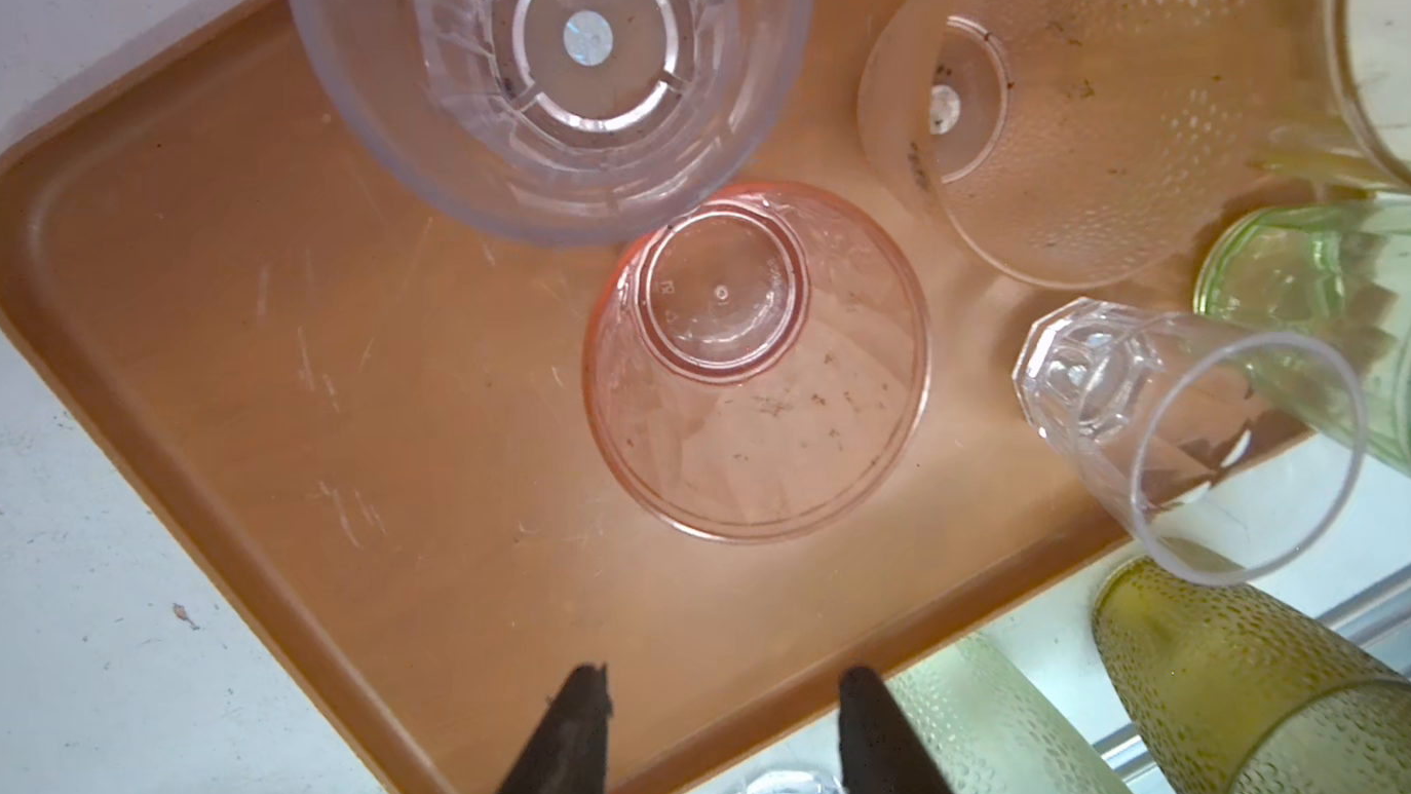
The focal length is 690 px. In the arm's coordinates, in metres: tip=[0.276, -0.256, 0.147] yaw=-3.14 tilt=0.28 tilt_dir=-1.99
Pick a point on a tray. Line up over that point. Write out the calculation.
Tray: at (316, 360)
Where the gripper would land: (665, 397)
Gap right in the image ≈ -0.105 m
Gap up in the image ≈ 0.015 m
Image right, in the arm's axes = (cos(yaw), sin(yaw)) = (cos(-3.14), sin(-3.14)) = (-1.000, -0.002)
Image up, in the arm's axes = (-sin(yaw), cos(yaw)) = (0.002, -1.000)
Move = gap right × image right + gap up × image up = -0.105 × (-1.000, -0.002) + 0.015 × (0.002, -1.000) = (0.105, -0.015) m
Goal = tip + move = (0.276, -0.256) + (0.105, -0.015) = (0.381, -0.271) m
Length of the move = √(0.105² + (-0.015)²) = 0.106 m
Lined up already (within 0.02 m)? 0.106 ≥ 0.02, so no
